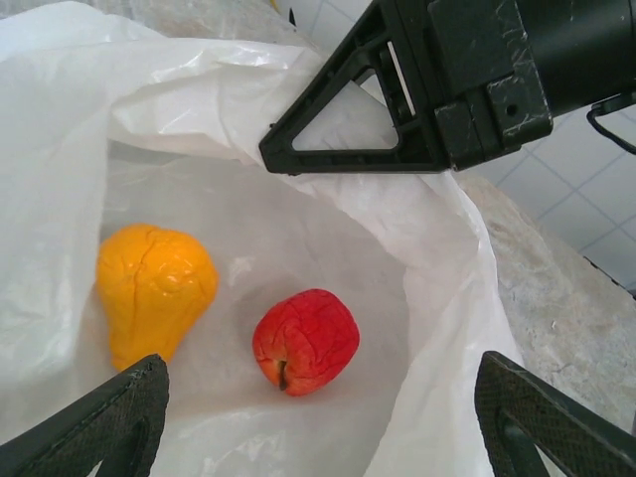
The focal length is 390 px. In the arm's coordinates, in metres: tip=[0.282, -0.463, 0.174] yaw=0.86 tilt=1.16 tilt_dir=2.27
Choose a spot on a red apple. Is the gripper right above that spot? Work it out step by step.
Red apple: at (305, 340)
Where the gripper would land: (224, 462)
Error right in the picture ≈ 0.030 m
Error up in the picture ≈ 0.057 m
Picture right, in the arm's axes = (cos(yaw), sin(yaw)) = (cos(0.86), sin(0.86)) = (0.652, 0.758)
Picture up, in the arm's axes = (-sin(yaw), cos(yaw)) = (-0.758, 0.652)
Move = error right × picture right + error up × picture up = 0.030 × (0.652, 0.758) + 0.057 × (-0.758, 0.652) = (-0.024, 0.060) m
Goal = tip + move = (0.282, -0.463) + (-0.024, 0.060) = (0.258, -0.403) m
Length of the move = √((-0.024)² + 0.060²) = 0.065 m
Lined up (within 0.02 m)? 0.065 ≥ 0.02, so no
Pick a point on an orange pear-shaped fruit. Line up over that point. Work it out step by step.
Orange pear-shaped fruit: at (154, 288)
Where the gripper would land: (224, 462)
Error right in the picture ≈ -0.055 m
Error up in the picture ≈ 0.071 m
Picture right, in the arm's axes = (cos(yaw), sin(yaw)) = (cos(0.86), sin(0.86)) = (0.652, 0.758)
Picture up, in the arm's axes = (-sin(yaw), cos(yaw)) = (-0.758, 0.652)
Move = error right × picture right + error up × picture up = -0.055 × (0.652, 0.758) + 0.071 × (-0.758, 0.652) = (-0.090, 0.005) m
Goal = tip + move = (0.282, -0.463) + (-0.090, 0.005) = (0.192, -0.458) m
Length of the move = √((-0.090)² + 0.005²) = 0.090 m
Lined up already (within 0.02 m)? 0.090 ≥ 0.02, so no
